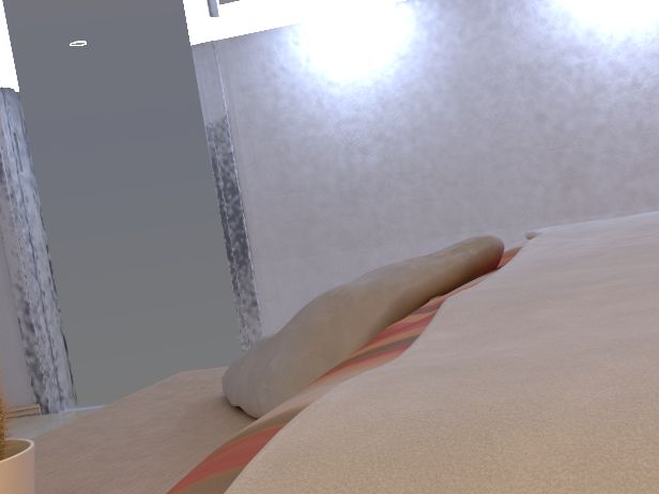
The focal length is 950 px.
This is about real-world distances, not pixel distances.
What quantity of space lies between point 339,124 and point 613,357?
3.04 meters

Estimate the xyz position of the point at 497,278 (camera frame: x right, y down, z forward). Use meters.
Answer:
(0.18, 0.03, 1.00)

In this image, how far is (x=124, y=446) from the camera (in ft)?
4.74

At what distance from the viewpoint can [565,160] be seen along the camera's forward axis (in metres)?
3.22

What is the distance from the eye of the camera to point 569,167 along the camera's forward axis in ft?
10.5

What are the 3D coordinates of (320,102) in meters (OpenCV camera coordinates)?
(-0.03, -0.52, 3.46)

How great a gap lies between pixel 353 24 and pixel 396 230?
2.43ft

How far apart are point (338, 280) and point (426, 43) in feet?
2.94

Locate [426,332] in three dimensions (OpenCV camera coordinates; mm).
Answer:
(69, 61, 675)

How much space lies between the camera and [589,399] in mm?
387

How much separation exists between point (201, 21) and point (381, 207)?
0.95 m

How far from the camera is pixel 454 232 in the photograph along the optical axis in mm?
3346

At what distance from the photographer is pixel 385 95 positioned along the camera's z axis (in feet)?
11.1

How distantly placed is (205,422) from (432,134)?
2.02 metres

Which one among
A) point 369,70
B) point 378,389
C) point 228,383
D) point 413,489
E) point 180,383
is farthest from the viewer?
point 369,70

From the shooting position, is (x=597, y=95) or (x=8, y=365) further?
(x=8, y=365)

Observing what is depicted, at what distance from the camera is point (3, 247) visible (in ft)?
12.7

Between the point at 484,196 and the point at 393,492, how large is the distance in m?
3.01

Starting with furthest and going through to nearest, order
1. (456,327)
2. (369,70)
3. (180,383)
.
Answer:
(369,70)
(180,383)
(456,327)

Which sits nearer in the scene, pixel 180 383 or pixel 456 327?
pixel 456 327

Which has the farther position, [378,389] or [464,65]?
[464,65]

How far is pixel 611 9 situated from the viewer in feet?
10.3

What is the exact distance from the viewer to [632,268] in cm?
84
